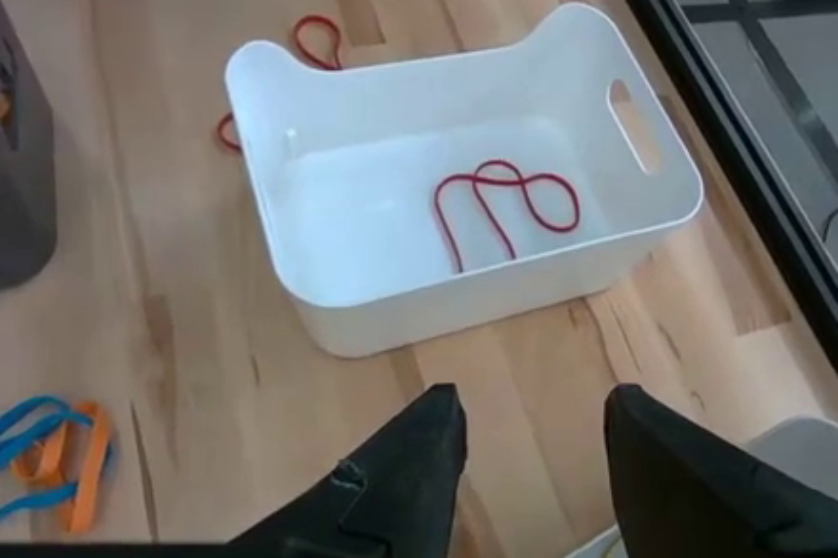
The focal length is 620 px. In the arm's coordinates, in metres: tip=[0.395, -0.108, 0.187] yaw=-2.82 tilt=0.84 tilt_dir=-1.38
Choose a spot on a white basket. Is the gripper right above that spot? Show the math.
White basket: at (469, 183)
Spot straight below the gripper: (447, 545)
Offset right in the picture ≈ 0.004 m
Offset up in the picture ≈ 0.197 m
Picture right, in the arm's axes = (cos(yaw), sin(yaw)) = (cos(-2.82), sin(-2.82)) = (-0.949, -0.316)
Picture up, in the arm's axes = (-sin(yaw), cos(yaw)) = (0.316, -0.949)
Move = offset right * picture right + offset up * picture up = 0.004 * (-0.949, -0.316) + 0.197 * (0.316, -0.949) = (0.058, -0.188) m
Goal = tip + move = (0.395, -0.108) + (0.058, -0.188) = (0.453, -0.296) m
Length of the move = sqrt(0.058^2 + (-0.188)^2) = 0.197 m
Lined up (within 0.02 m)? 0.197 >= 0.02, so no
